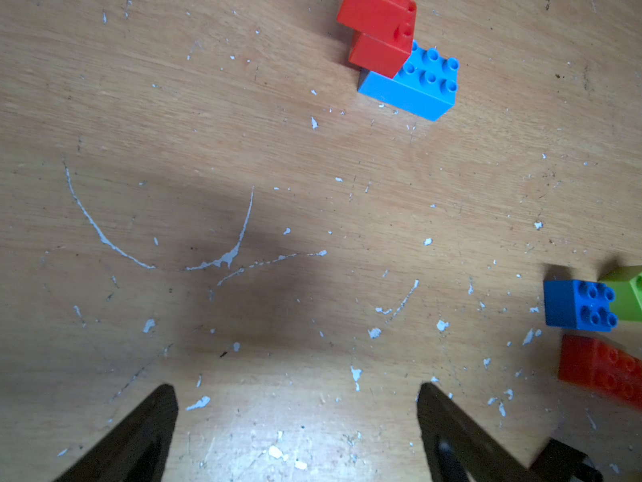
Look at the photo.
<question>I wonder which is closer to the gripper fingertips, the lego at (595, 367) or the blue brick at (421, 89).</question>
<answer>The blue brick is the closer one.</answer>
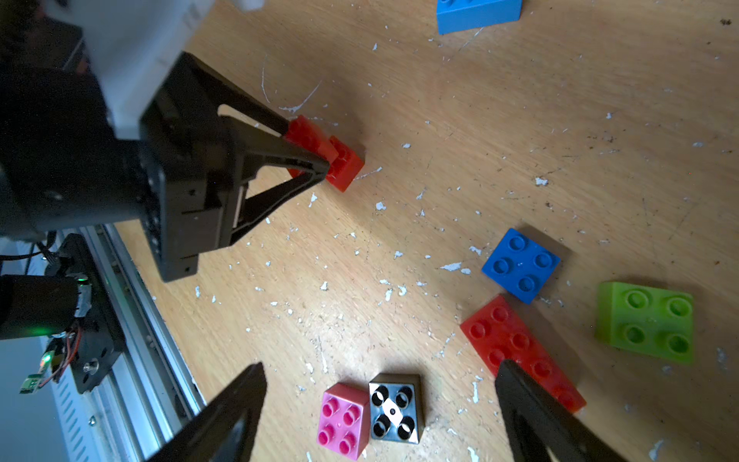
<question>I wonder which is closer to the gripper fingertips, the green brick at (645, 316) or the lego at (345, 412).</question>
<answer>The lego is the closer one.</answer>
